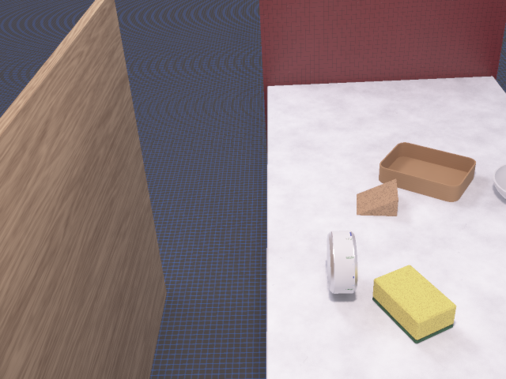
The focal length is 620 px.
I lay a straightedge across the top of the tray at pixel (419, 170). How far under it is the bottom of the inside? 2.9 centimetres
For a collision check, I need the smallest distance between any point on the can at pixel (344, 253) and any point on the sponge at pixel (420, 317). 2.2 centimetres
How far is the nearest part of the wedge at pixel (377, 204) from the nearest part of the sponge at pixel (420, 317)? 16.4 centimetres
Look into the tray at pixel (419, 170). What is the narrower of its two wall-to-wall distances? 10.0 centimetres
